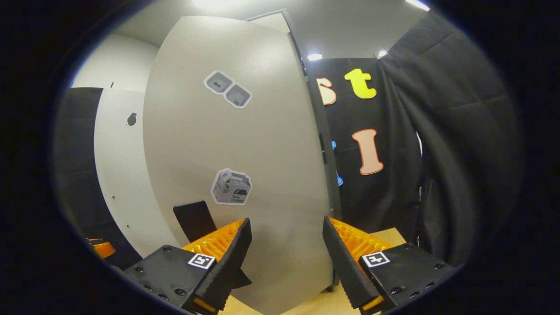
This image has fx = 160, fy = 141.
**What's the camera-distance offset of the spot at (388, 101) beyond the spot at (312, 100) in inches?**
22.3 in

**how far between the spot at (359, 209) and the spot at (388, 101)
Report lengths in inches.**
33.6 in

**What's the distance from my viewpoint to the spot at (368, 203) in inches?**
32.7 in

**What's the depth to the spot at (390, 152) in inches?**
32.0 in

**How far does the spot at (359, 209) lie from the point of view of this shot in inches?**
33.0 in

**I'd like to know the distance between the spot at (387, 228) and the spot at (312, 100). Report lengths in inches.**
43.0 in

